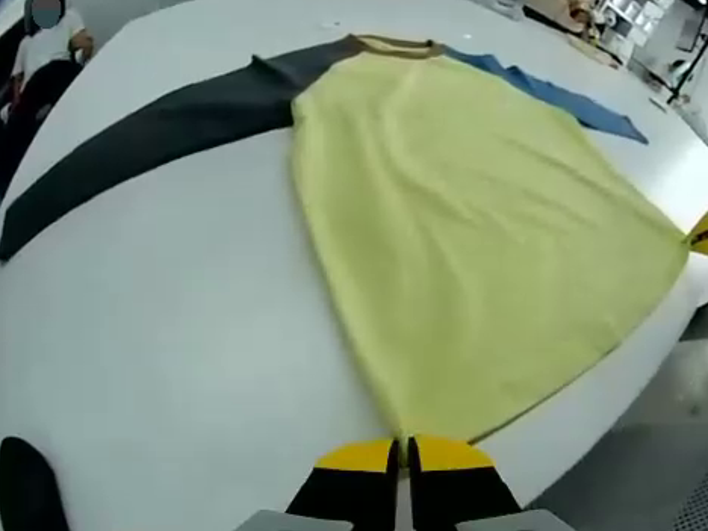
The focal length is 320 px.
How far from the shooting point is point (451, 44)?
40.7 cm

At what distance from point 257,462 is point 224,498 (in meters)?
0.03

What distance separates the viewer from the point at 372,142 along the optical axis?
0.22m

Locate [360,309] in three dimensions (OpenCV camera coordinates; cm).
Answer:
(0.3, 2.1, 15.6)

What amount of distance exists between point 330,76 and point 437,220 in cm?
19.6

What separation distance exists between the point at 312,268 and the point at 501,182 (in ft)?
0.52

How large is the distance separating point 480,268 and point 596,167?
0.24 m

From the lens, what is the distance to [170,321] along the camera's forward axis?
14.4 centimetres

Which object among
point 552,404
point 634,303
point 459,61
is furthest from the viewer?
point 459,61

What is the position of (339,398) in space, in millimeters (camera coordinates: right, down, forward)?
(-8, 58, 133)

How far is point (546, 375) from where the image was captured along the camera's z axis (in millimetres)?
143

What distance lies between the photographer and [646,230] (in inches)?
8.93

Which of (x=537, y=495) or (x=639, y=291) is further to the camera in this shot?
(x=639, y=291)

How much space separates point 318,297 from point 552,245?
0.533 ft

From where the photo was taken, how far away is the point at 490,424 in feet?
0.42

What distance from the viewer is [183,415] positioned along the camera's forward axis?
0.12 m

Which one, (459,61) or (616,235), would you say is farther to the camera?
(459,61)

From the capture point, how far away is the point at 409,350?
0.483ft

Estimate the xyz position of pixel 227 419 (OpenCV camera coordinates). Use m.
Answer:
(-0.059, 0.066, 0.123)

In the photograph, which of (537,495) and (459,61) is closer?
(537,495)

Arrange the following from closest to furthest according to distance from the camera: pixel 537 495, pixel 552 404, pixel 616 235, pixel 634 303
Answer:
1. pixel 537 495
2. pixel 552 404
3. pixel 634 303
4. pixel 616 235

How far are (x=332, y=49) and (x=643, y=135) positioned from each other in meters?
0.60

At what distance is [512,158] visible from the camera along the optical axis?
24.2 centimetres
